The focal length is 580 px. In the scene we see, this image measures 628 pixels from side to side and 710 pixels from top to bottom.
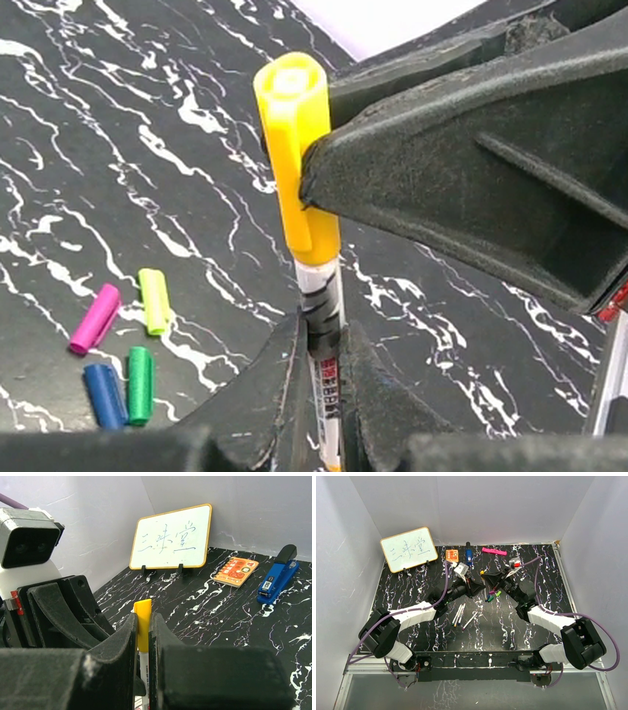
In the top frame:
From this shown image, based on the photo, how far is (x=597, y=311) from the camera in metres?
0.135

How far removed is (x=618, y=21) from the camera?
0.372ft

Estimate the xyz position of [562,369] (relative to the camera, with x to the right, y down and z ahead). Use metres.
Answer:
(0.224, 0.120, 0.506)

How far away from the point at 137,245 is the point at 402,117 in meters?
0.302

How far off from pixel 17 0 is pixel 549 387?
0.527 meters

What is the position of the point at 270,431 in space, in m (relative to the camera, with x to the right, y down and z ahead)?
(-0.006, 0.027, 0.078)

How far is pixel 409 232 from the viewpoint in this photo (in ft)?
0.375

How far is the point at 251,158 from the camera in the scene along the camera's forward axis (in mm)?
472

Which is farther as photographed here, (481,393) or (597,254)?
(481,393)

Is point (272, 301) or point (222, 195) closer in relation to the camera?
point (272, 301)

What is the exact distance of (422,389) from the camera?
1.367ft

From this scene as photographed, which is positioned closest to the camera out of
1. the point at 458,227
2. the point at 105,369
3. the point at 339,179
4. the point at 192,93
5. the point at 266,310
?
the point at 339,179

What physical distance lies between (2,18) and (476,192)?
1.421ft

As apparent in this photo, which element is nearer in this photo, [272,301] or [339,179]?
[339,179]

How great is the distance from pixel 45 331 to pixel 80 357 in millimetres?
23

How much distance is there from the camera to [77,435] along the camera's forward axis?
0.035 meters

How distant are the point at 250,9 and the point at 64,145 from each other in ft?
0.928

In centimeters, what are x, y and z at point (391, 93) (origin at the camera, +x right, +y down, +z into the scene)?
(1.6, -2.8, 11.6)

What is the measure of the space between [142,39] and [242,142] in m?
0.122

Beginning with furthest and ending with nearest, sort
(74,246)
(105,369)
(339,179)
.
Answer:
1. (74,246)
2. (105,369)
3. (339,179)

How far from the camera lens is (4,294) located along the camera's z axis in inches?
12.47

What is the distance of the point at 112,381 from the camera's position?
12.10 inches

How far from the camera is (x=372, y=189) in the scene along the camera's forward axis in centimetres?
10.7
